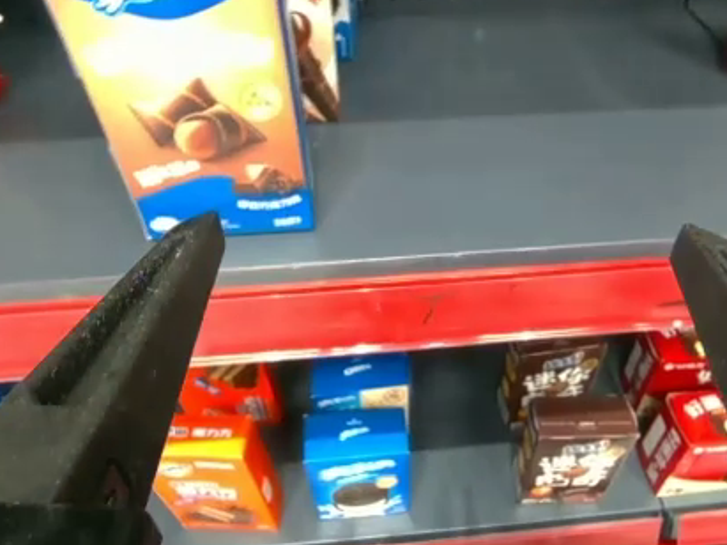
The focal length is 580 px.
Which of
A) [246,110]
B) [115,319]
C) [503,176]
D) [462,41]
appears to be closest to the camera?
[115,319]

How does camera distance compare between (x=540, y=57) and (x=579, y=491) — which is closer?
(x=540, y=57)

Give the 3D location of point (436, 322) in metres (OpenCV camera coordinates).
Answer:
(0.035, 0.024, 0.280)

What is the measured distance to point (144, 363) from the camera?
0.091m

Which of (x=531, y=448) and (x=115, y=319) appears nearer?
(x=115, y=319)

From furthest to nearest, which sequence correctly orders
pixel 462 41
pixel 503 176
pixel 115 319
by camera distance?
pixel 462 41 → pixel 503 176 → pixel 115 319

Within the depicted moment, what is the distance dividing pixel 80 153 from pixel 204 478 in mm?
276

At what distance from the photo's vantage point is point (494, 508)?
1.782 feet

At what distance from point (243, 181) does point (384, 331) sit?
96 millimetres

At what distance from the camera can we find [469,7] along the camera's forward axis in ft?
1.477

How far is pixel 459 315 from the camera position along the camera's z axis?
27.7 cm

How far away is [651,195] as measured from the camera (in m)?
0.297

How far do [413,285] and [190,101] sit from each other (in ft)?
0.402

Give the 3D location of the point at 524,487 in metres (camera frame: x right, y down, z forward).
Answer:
(0.149, 0.199, 0.525)

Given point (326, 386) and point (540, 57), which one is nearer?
point (540, 57)

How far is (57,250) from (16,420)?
8.90 inches

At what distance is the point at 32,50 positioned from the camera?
1.405 ft

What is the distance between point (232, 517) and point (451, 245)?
1.275ft

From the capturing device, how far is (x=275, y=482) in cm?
53.9

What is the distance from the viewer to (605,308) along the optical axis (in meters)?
0.279

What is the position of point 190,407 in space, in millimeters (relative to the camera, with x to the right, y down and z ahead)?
(-169, 132, 572)

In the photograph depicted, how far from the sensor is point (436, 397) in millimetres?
619

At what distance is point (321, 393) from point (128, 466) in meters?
0.432
